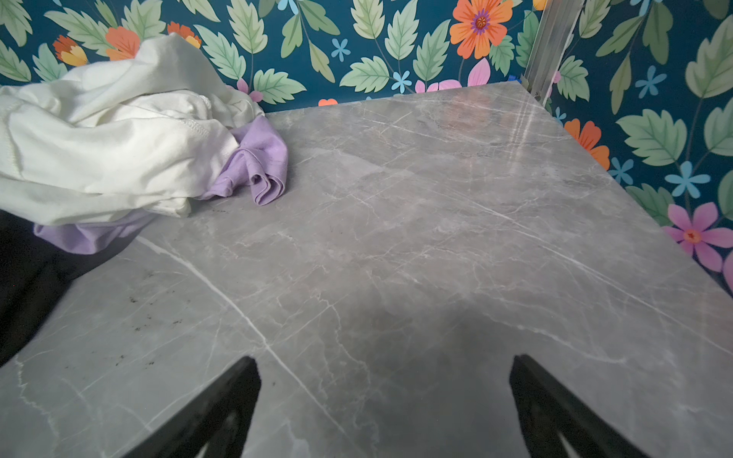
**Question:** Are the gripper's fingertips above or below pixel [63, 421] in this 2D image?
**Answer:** Above.

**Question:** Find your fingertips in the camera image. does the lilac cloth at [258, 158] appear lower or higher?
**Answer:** Higher.

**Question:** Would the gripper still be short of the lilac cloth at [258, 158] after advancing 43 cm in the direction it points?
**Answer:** No.

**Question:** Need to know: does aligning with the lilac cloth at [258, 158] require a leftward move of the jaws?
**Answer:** Yes.

